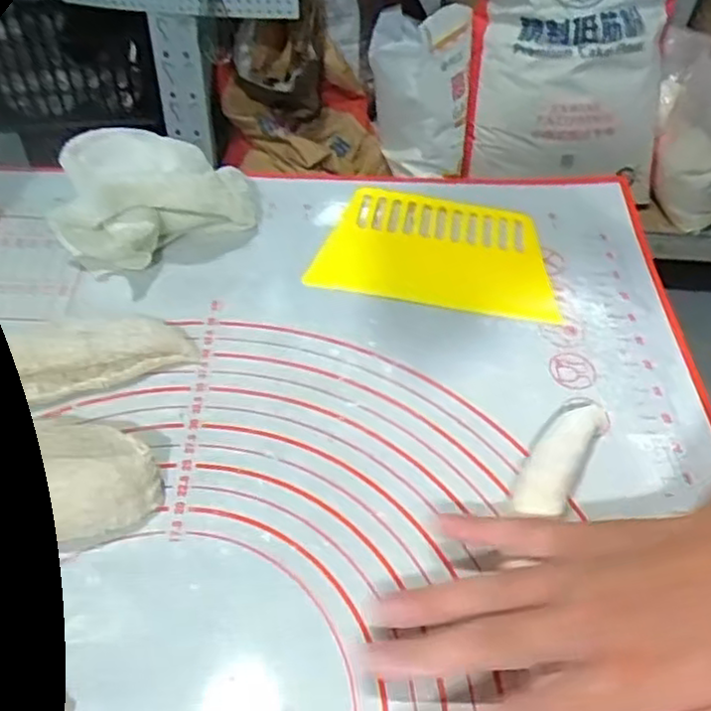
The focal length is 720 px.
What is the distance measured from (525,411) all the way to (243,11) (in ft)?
3.29

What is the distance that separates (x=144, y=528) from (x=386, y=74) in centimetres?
110.3

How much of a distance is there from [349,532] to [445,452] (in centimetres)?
7.0

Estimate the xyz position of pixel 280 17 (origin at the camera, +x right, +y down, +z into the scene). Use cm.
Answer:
(-12.3, -55.3, 117.7)

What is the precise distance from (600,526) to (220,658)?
0.580 feet

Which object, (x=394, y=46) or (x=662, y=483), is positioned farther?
(x=394, y=46)

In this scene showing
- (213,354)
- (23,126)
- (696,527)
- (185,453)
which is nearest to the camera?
(696,527)

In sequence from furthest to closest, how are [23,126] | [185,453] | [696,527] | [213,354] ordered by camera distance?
1. [23,126]
2. [213,354]
3. [185,453]
4. [696,527]

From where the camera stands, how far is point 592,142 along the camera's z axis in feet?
4.64

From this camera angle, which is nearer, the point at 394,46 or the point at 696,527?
the point at 696,527

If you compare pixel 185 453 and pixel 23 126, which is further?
pixel 23 126

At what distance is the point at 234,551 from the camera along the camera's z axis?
343 millimetres

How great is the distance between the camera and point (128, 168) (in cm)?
44.1

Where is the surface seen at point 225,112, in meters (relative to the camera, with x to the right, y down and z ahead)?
(-0.247, -0.463, 1.371)

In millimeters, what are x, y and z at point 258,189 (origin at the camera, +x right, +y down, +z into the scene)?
(-70, -121, 522)

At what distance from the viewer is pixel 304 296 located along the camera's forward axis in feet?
1.50

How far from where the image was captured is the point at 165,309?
1.457 feet

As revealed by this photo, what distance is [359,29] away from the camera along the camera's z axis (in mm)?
1527

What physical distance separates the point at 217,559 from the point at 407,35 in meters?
1.41

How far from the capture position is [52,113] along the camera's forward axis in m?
1.47

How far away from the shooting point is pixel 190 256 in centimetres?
47.7

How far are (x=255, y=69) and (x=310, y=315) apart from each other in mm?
1024

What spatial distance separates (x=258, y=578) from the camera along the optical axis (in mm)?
334
